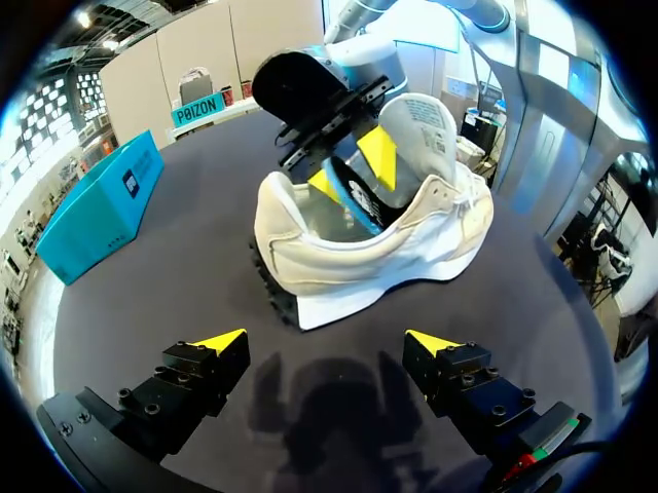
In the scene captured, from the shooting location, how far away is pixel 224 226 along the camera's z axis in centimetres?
28.1

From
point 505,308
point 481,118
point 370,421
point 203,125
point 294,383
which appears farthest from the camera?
point 481,118

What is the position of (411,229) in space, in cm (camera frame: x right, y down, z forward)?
(5.5, -1.4, 13.3)

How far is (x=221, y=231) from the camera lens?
274 mm

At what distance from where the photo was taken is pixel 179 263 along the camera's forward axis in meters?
0.24

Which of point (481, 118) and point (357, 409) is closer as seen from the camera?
point (357, 409)

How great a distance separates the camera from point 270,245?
0.424ft

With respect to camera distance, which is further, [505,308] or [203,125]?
[203,125]

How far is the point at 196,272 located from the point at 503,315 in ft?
1.17

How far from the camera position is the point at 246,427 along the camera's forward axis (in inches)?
4.94

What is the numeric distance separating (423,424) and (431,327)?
0.09 metres

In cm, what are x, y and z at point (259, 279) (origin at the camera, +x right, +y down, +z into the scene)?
(-7.2, 3.0, 22.2)

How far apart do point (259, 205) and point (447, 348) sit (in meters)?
0.12

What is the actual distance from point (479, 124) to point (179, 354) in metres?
2.69

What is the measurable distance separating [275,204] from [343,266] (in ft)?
0.18

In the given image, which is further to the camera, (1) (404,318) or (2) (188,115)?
(2) (188,115)

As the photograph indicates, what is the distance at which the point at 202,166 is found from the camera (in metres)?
0.43

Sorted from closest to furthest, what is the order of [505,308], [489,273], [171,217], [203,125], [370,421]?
1. [370,421]
2. [505,308]
3. [489,273]
4. [171,217]
5. [203,125]

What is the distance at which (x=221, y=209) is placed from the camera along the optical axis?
308 mm

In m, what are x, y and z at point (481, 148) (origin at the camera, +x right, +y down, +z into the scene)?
(1.685, -1.128, 1.731)

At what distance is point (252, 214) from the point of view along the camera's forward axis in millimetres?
293

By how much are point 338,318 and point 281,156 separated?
35.4cm

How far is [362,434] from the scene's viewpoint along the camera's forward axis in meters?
0.12
